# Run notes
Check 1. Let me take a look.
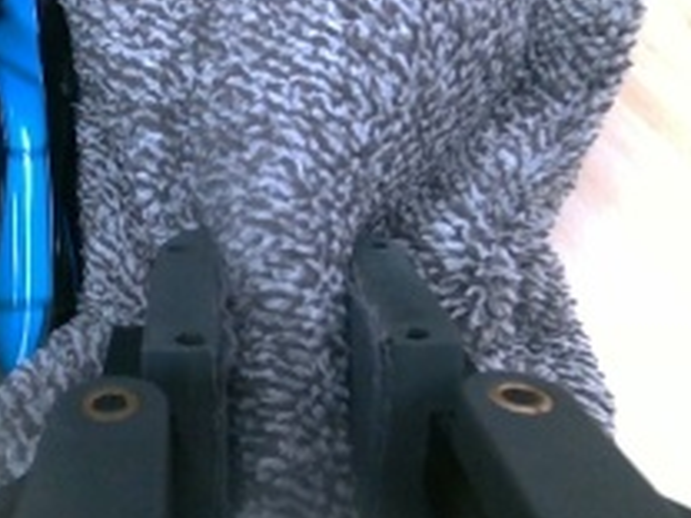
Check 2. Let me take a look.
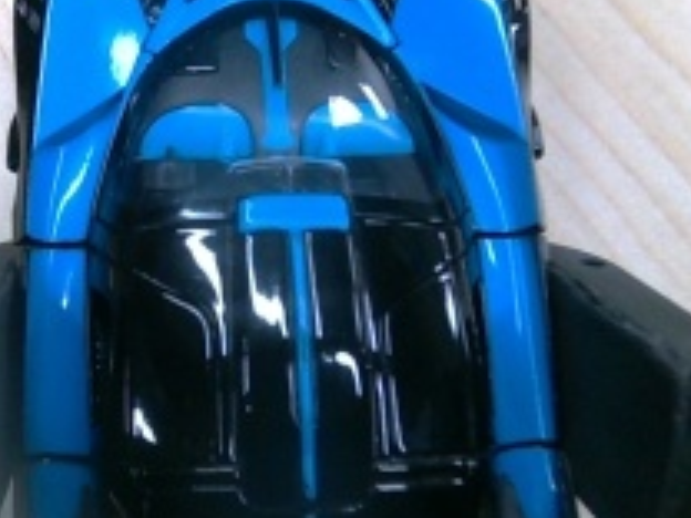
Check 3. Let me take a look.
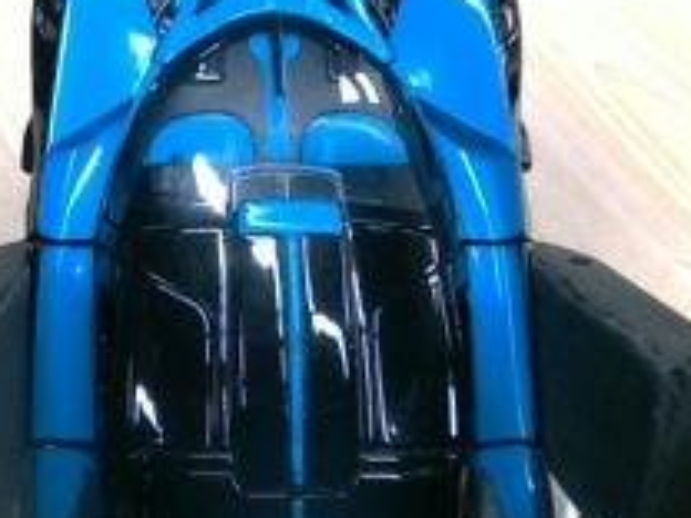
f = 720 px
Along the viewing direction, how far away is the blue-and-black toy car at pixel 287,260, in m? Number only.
0.079
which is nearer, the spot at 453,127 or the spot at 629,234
spot at 453,127
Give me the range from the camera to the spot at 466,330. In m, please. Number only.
0.085
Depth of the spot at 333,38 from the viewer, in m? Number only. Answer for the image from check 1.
0.081
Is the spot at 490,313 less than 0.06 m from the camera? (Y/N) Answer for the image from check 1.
N
